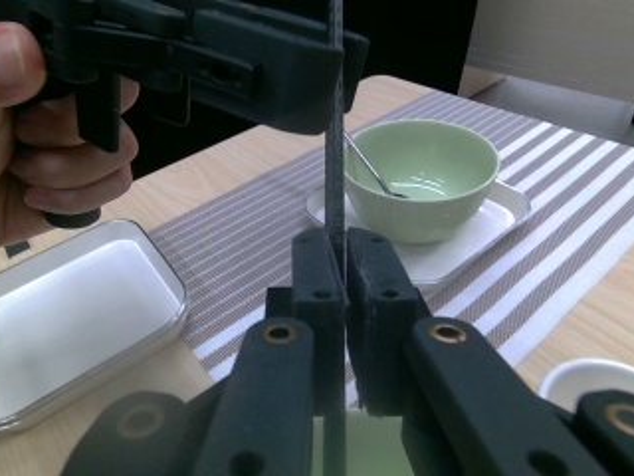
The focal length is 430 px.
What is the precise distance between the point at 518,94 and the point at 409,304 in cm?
218.8

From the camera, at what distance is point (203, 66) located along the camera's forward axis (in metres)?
0.119

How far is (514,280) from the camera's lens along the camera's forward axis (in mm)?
324

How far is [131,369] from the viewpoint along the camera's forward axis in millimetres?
289

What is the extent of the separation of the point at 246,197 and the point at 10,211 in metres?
0.257

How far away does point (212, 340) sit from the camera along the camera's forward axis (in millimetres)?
304

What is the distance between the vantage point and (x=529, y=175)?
0.422 metres

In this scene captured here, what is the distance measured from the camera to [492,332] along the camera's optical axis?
29.1 cm

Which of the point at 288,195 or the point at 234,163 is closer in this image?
the point at 288,195

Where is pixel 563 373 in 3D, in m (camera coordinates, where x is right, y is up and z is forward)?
(0.109, -0.060, 0.194)

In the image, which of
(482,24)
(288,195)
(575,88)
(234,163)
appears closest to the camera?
(288,195)

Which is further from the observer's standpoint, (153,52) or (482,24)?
(482,24)

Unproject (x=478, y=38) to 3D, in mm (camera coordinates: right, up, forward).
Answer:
(597, 739, 1613)

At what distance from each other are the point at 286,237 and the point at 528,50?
1.500 metres

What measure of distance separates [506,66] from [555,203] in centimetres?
142.8

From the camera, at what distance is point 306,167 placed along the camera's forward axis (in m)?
0.467

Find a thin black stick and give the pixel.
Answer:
(333, 127)

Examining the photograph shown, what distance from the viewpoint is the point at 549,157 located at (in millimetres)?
442
